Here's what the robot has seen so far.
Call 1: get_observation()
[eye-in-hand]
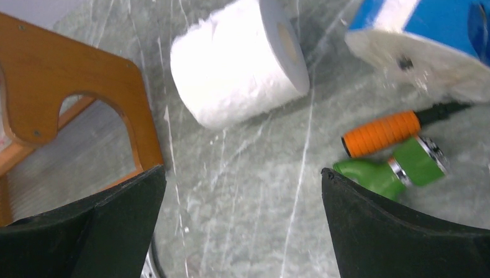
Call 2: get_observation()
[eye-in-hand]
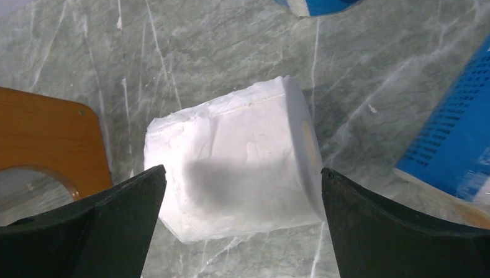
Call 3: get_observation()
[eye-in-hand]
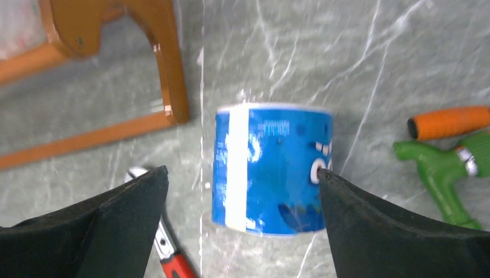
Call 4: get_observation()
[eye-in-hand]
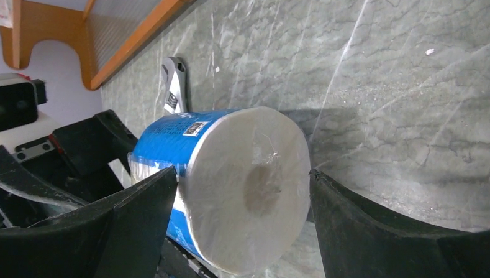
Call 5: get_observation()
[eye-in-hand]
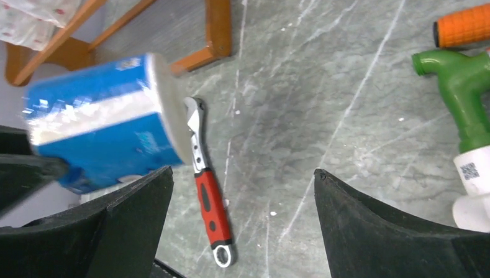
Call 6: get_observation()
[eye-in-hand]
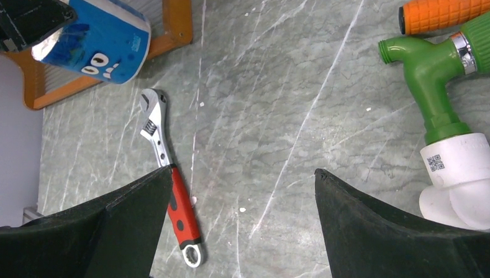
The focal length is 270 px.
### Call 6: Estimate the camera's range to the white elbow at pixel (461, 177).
16.1 centimeters

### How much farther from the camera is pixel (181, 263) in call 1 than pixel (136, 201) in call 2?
24.8 centimeters

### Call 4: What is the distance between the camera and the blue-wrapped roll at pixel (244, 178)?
16.2 centimeters

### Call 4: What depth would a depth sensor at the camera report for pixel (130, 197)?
9.9 centimeters

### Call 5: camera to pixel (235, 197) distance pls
36.3 centimeters

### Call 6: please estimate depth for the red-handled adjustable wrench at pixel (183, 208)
34.5 centimeters

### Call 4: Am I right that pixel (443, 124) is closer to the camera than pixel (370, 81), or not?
Yes

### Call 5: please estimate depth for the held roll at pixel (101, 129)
20.0 centimeters

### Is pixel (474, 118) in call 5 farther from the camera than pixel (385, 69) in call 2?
No

